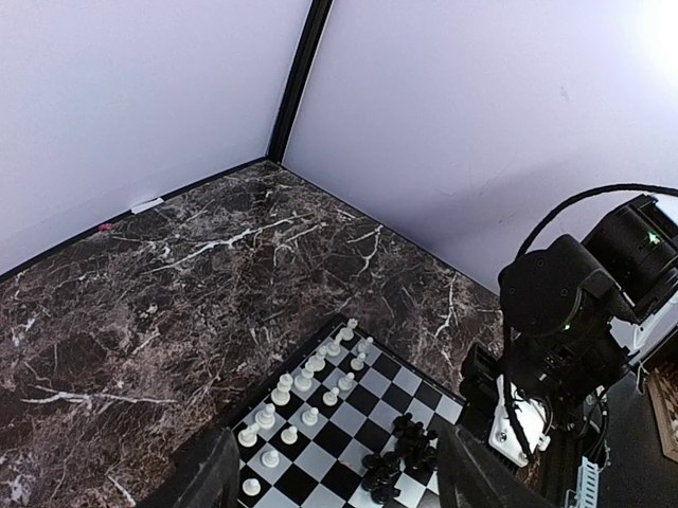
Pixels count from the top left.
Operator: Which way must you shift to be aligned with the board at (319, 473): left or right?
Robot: left
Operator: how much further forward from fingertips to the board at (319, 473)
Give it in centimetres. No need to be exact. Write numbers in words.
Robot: thirteen centimetres
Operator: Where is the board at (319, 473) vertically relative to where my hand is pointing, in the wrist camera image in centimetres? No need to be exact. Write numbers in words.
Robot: twenty-two centimetres down
